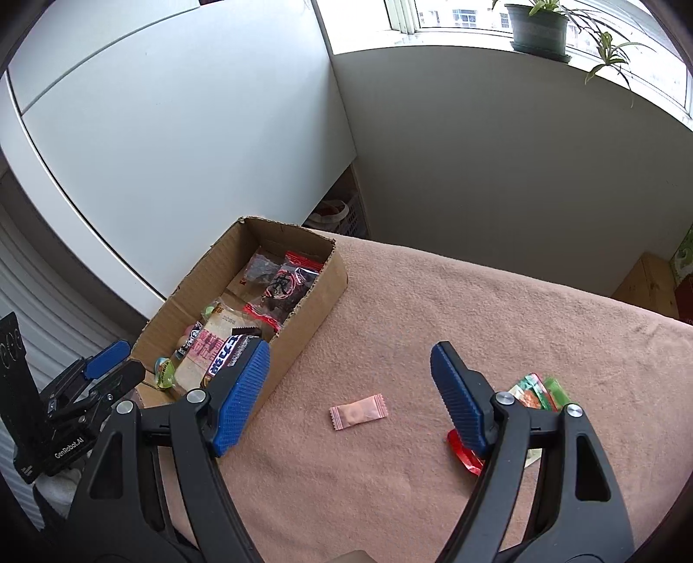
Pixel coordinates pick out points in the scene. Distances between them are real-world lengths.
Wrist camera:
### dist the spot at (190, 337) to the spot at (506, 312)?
35.8 centimeters.

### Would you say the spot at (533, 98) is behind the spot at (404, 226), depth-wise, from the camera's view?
No.

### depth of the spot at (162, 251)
32.1 centimeters.

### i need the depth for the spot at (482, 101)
45.1 centimeters.

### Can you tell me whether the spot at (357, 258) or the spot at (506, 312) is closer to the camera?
The spot at (506, 312).

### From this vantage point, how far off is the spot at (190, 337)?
27.8 centimeters.

